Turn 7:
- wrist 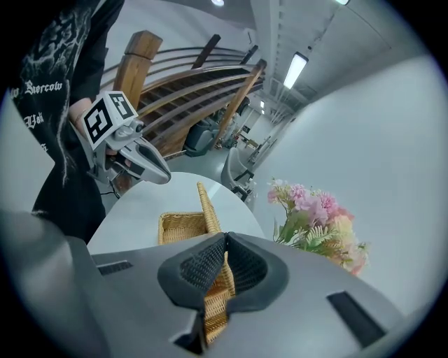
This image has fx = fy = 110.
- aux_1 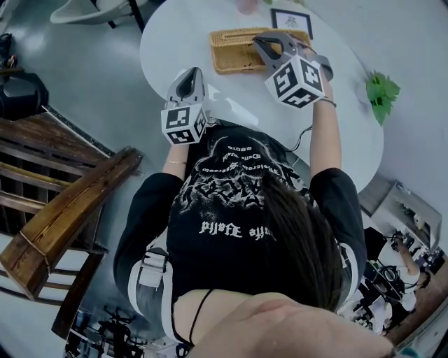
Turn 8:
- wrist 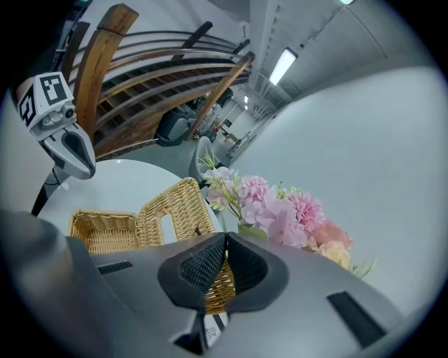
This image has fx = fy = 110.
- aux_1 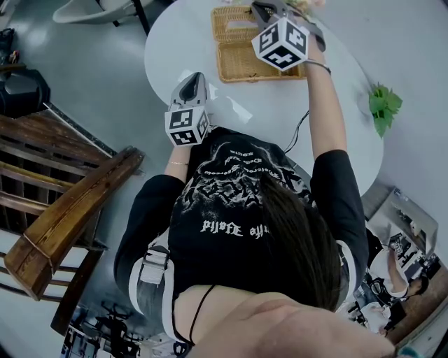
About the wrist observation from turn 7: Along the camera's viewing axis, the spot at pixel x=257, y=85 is 2.49 metres out.
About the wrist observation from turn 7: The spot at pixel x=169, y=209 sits 0.30 metres from the camera.
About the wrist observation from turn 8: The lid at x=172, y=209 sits 0.15 metres from the camera.
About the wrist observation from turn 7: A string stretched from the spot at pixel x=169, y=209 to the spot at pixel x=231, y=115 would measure 2.51 metres.
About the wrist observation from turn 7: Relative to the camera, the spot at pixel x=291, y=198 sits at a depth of 0.19 metres.
